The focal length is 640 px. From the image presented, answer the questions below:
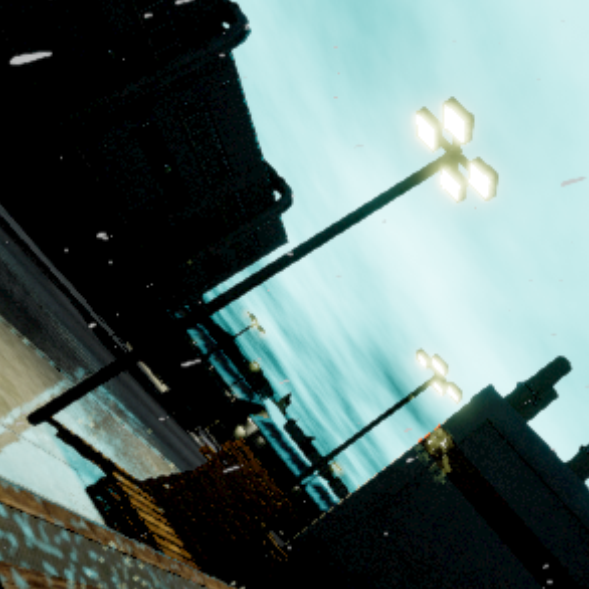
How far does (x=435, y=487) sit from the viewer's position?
2105cm

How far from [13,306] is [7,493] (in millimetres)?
18291

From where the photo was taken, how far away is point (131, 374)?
42141 mm

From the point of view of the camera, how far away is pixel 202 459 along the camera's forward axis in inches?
1804

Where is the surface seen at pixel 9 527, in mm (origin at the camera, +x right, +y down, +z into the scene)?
(-1571, 1343, 3882)

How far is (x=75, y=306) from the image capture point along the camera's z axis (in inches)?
1573

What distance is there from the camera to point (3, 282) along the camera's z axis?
22842 mm

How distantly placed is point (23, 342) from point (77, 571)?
1353 centimetres

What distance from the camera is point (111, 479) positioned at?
1220 cm

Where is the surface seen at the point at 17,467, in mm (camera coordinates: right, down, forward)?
(-3854, 2549, 9938)

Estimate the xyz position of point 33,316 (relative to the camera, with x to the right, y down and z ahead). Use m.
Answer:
(-8.23, 0.95, 23.37)

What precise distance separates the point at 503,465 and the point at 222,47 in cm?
2738

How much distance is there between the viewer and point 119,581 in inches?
193

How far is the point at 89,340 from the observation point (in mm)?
33934

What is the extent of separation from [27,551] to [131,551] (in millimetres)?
1829

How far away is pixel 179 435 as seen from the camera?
4318 cm
